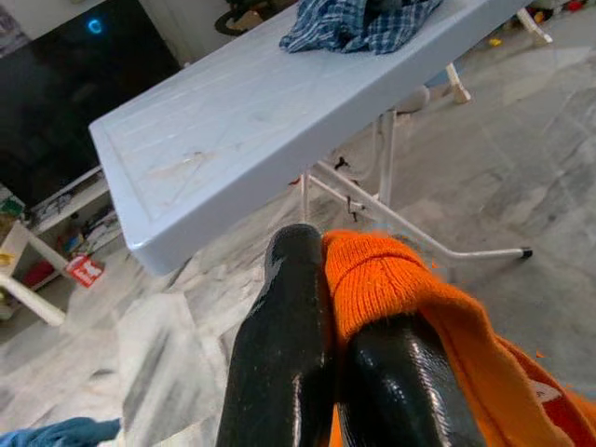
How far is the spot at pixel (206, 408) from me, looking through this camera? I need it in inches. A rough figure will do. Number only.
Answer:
41
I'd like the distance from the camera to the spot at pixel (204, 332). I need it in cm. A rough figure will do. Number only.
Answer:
125
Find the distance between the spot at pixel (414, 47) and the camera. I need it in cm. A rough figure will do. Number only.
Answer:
46
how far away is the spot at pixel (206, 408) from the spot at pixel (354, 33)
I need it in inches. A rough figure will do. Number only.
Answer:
39
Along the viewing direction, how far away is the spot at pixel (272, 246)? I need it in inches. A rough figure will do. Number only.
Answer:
4
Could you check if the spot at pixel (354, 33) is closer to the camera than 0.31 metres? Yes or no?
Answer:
no
